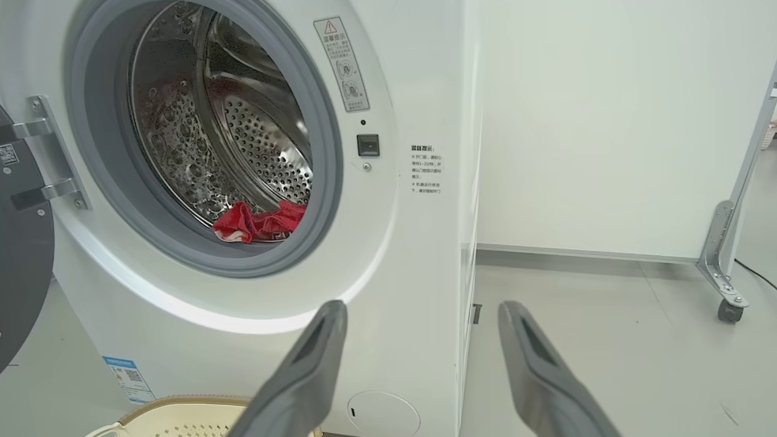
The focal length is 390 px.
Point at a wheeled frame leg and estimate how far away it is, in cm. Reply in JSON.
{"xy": [732, 306], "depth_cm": 81.5}
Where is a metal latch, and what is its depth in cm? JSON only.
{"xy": [40, 128], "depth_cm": 41.5}
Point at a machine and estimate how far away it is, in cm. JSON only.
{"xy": [191, 102], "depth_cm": 67.8}
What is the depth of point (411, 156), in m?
0.351
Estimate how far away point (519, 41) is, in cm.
78.4
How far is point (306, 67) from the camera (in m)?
0.343
